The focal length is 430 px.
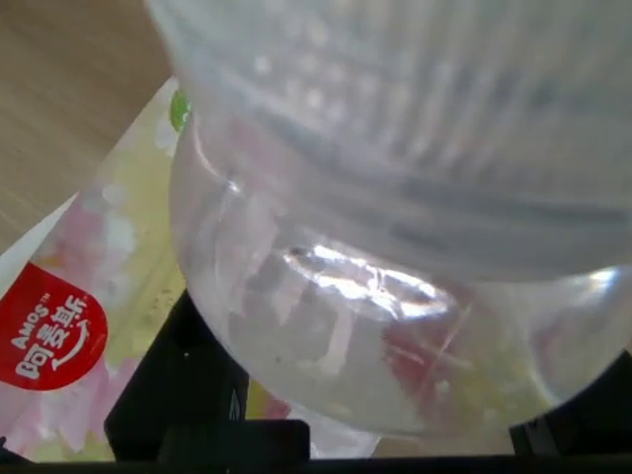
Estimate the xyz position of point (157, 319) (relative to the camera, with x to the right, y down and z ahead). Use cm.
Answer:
(-5.9, 3.1, 16.2)

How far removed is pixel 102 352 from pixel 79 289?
0.024 meters

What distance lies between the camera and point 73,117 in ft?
1.197

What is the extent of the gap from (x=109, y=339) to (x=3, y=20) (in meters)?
0.426

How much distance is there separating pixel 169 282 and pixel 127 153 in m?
0.055

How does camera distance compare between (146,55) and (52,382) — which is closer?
(52,382)

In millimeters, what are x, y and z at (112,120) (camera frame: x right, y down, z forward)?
(-170, -98, 362)

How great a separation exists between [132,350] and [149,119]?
3.69 inches

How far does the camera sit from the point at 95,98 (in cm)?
37.3

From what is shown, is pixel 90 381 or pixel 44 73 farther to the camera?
pixel 44 73

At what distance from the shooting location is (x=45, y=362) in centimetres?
14.5

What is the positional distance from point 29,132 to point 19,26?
0.133 metres

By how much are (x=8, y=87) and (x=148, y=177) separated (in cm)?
31.2

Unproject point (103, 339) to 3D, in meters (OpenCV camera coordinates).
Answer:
(-0.075, 0.036, 0.152)

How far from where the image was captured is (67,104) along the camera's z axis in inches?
14.61

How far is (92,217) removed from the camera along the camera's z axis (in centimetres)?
16.0

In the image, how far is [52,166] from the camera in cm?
34.5

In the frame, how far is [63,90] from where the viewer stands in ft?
1.241

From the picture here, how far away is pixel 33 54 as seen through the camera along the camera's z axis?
0.396 meters

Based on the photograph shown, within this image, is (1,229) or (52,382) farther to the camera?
(1,229)

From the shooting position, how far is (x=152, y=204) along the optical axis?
16.9cm
